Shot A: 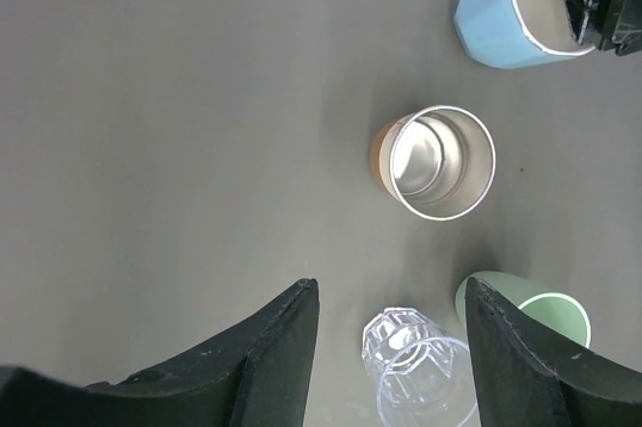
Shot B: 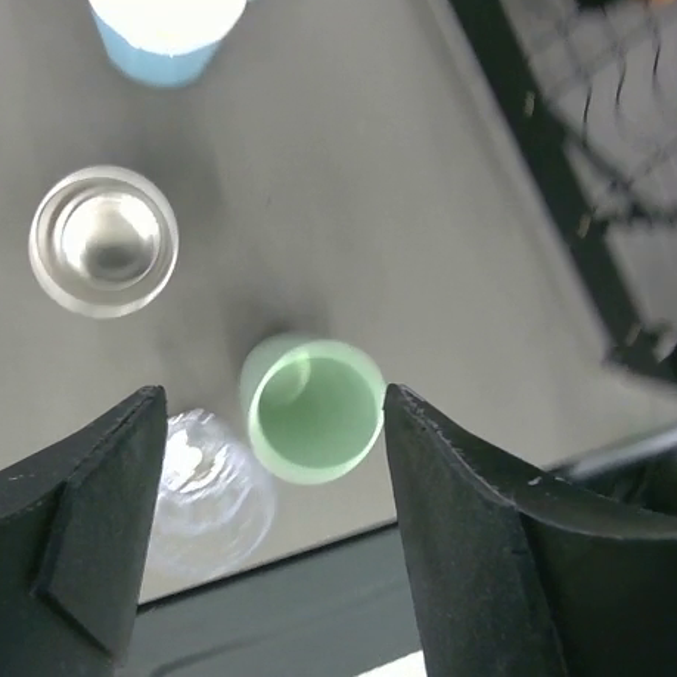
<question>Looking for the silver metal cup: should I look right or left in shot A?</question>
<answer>right</answer>
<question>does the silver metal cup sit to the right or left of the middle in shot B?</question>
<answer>left</answer>
